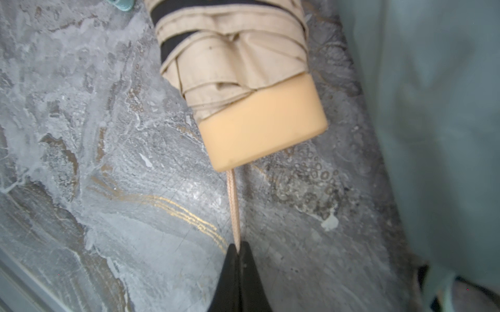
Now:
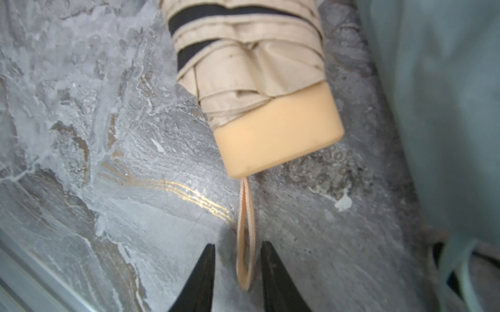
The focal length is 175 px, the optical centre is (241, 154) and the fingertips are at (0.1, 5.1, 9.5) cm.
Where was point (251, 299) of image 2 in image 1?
out of view
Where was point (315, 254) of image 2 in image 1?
[301, 273]
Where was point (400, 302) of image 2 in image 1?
out of view
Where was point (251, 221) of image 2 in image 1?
[238, 234]
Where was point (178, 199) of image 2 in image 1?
[166, 215]
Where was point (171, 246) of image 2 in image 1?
[159, 261]
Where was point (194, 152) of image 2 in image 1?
[182, 168]
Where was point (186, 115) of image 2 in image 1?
[173, 131]
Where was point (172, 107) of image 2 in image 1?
[160, 122]
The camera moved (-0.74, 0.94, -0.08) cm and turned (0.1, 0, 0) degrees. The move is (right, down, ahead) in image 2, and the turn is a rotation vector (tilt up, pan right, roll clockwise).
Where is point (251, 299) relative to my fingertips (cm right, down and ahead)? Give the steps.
Same point in image 1: out of view, so can't triangulate
Depth ≈ 10.1 cm
Right of the camera ≈ 0.6 cm
Down from the camera ≈ 7.9 cm
From the fingertips = (right, down, depth) - fingertips = (0.6, 7.9, 10.1) - (0.1, 5.1, 9.5) = (0.5, 2.8, 0.6) cm
Between the fingers? no
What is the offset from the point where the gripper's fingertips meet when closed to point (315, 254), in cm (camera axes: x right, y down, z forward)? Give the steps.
Same point in image 1: (301, 273)
Lens distortion: small
Without the rotation = (301, 273) rotated by (-0.1, 0, 0) degrees = (301, 273)
Shift in y = 273 - 254 = 19 px
Pixels from centre = 273 - 154 = 119 px
Depth = (focal length * move down - pixels from centre * move ahead) / shift = (175 * 0.94 - 119 * (-0.08)) / 19 = (164.5 - (-9.52)) / 19 = 174.02 / 19 = 9.2 cm
Right of the camera ≈ 3.9 cm
Down from the camera ≈ 4.9 cm
From the fingertips = (right, down, depth) - fingertips = (3.9, 4.9, 9.2) - (0.1, 5.1, 9.5) = (3.8, -0.2, -0.3) cm
Between the fingers? maybe
